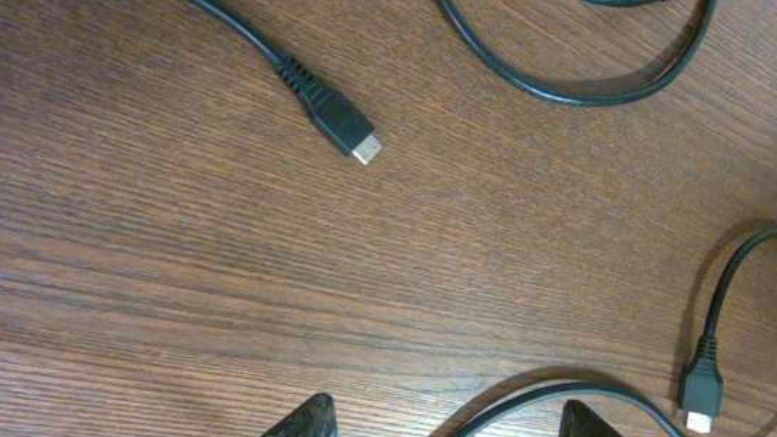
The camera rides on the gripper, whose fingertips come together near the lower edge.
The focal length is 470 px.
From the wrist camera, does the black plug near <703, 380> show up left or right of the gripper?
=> right
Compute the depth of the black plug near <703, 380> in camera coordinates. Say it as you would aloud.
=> two hundred fifty-four millimetres
